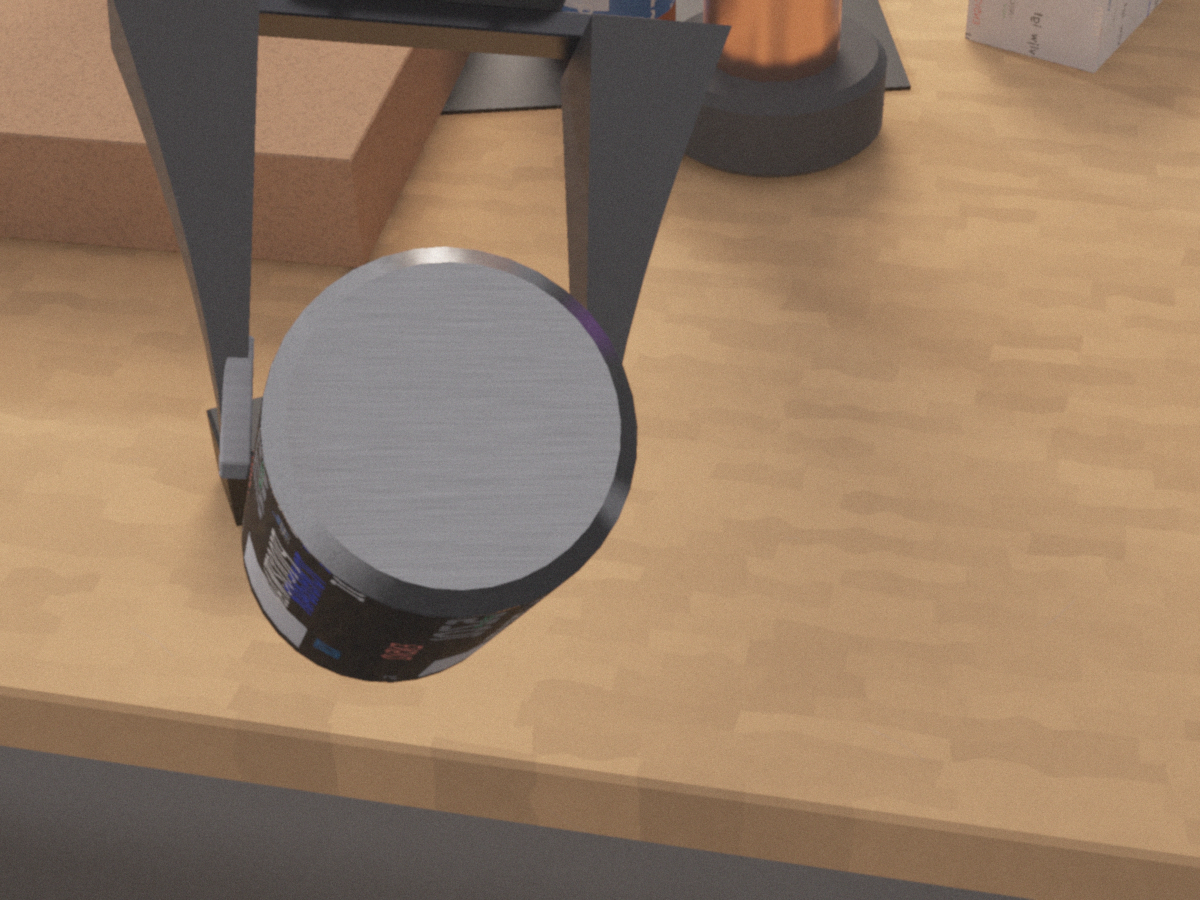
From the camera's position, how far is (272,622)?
425 mm

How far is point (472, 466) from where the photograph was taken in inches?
12.89

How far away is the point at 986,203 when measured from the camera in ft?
2.52

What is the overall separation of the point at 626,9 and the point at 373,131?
169 mm

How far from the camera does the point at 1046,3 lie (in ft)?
2.75

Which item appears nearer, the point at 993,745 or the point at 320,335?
the point at 320,335

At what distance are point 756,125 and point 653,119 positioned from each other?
372mm

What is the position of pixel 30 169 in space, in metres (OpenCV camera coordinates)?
(-0.220, -0.108, 0.738)

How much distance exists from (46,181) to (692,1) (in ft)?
1.07

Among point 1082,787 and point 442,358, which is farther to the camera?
point 1082,787

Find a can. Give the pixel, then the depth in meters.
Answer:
(431, 461), 0.326 meters

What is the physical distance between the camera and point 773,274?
733 mm

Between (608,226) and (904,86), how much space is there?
0.47m

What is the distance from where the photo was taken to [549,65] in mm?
860

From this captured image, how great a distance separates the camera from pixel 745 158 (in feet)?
2.54

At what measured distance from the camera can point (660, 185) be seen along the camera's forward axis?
39.9 cm

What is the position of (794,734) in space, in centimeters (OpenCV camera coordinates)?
(5.6, 8.2, 55.3)

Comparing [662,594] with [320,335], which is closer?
[320,335]
